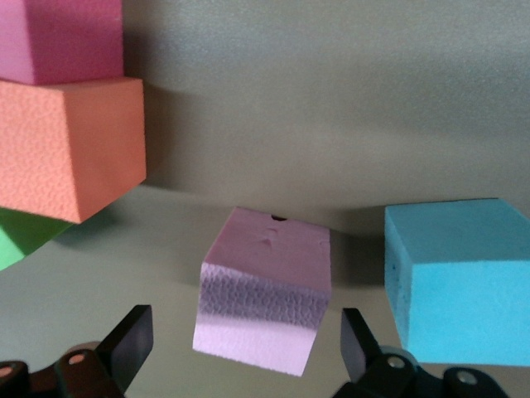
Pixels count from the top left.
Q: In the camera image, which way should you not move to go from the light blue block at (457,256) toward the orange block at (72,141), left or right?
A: right
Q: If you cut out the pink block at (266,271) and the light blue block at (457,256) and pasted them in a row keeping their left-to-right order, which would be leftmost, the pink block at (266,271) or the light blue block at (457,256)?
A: the pink block
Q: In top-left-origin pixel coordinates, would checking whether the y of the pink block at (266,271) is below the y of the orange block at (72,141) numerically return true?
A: no
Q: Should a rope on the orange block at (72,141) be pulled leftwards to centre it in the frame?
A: no
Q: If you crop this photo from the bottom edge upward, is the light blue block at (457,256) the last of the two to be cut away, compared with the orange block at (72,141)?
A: no
